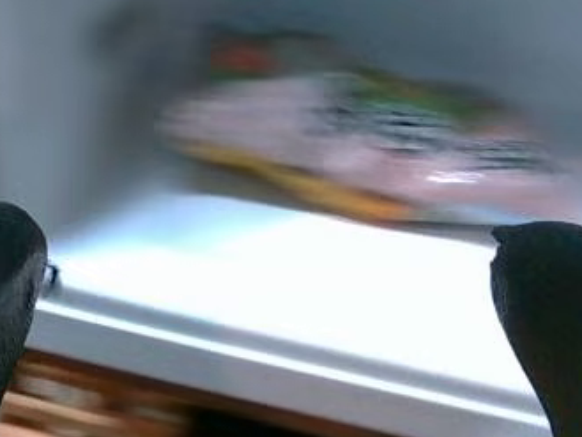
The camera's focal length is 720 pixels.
the surface at (96, 351) camera depth: 25 cm
estimated 3D distance, the surface at (174, 374) to the surface at (266, 137): 9 cm
the surface at (266, 137) camera range: 27 cm
the surface at (386, 255) depth: 26 cm
the surface at (497, 130) camera distance: 28 cm
distance between the surface at (98, 59) and the surface at (358, 241): 11 cm
the surface at (174, 374) observed depth: 25 cm
